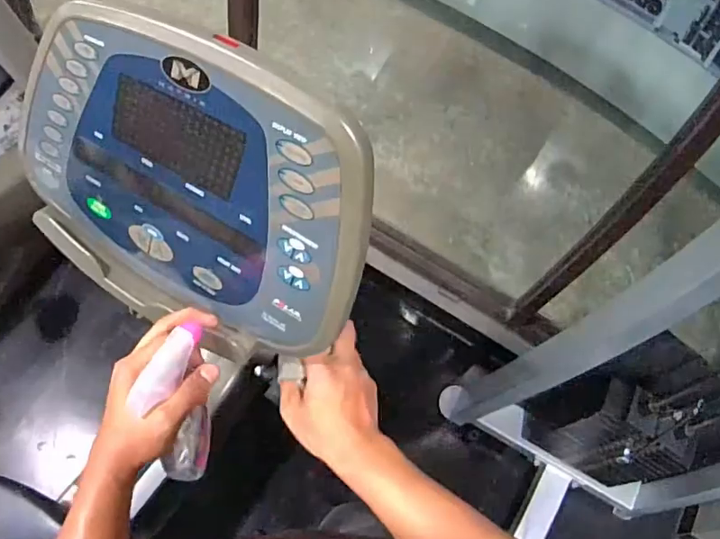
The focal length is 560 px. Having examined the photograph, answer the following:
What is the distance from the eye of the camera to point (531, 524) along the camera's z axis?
5.031 feet

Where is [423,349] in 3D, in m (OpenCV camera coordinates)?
(0.200, 0.239, 1.683)

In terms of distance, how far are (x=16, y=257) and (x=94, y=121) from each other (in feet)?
3.871

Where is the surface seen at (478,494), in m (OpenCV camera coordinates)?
(0.410, 0.704, 1.653)

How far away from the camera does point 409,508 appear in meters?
0.461

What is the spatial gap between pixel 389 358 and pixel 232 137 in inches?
53.09

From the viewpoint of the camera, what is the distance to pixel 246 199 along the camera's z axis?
0.419m

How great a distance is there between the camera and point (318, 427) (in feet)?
1.652

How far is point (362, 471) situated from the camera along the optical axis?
489mm

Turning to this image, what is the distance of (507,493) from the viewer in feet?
5.298

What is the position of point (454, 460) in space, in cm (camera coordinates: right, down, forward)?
(32.2, 59.1, 167.2)

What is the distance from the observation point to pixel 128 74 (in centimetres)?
39.2

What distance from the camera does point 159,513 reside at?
1261 millimetres

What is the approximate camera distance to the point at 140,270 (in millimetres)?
500
